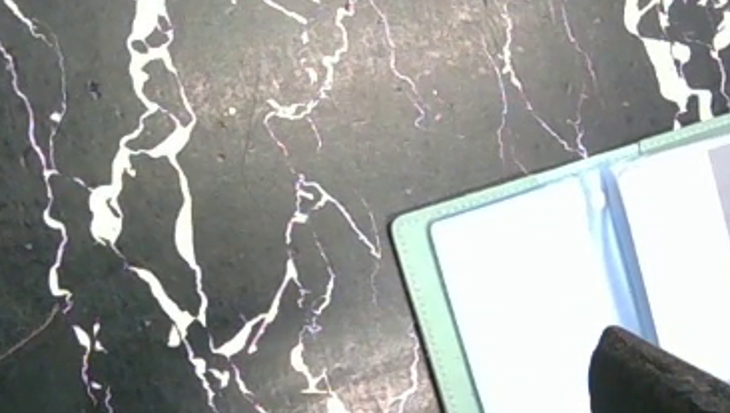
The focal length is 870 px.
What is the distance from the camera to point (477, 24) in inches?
12.85

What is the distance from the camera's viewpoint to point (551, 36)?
1.087 ft

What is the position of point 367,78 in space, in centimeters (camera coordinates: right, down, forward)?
(0.1, -4.7, 31.9)

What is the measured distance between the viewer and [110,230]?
302mm

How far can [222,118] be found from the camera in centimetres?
30.9

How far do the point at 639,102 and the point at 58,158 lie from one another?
0.713ft

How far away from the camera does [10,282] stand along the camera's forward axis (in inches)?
11.64

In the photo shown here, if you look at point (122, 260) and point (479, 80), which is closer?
point (122, 260)

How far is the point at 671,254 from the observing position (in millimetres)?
323

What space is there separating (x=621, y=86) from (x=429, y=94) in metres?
0.076

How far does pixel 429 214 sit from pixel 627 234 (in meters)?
0.074

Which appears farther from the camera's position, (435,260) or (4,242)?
(435,260)

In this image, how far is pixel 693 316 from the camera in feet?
1.065

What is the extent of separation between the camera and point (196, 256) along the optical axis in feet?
1.007

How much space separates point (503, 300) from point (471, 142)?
6.0cm

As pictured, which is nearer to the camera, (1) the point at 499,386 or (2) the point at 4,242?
(2) the point at 4,242

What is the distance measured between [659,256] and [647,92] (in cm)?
6.4

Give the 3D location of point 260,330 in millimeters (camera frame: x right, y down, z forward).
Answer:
(-38, 45, 310)

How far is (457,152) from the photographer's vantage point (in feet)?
1.064

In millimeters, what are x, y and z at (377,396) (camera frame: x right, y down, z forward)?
(5, 70, 317)

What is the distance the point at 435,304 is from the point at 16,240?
0.496 ft
